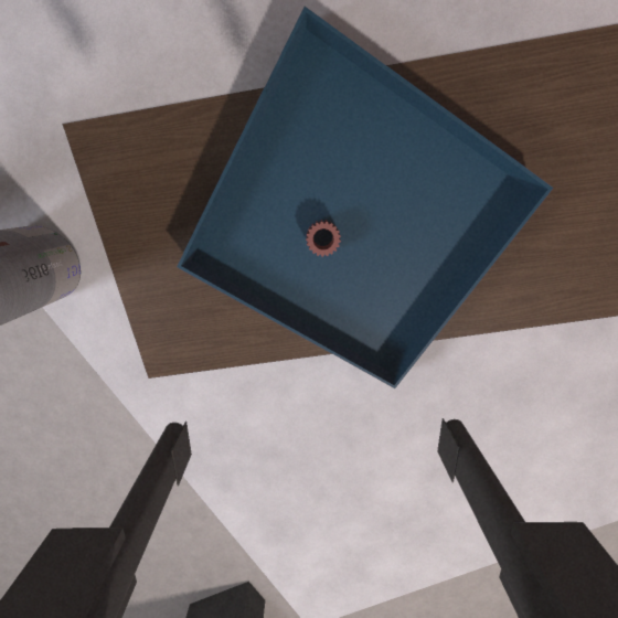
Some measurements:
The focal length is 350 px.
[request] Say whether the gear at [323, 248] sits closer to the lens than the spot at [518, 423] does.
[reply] yep
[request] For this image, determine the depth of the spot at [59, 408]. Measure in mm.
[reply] 1398 millimetres
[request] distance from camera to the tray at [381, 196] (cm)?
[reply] 29.0 centimetres
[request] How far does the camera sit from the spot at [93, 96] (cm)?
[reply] 27.2 centimetres
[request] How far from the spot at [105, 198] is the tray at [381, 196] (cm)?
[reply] 22.9 centimetres
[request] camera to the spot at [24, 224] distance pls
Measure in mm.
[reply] 304 millimetres
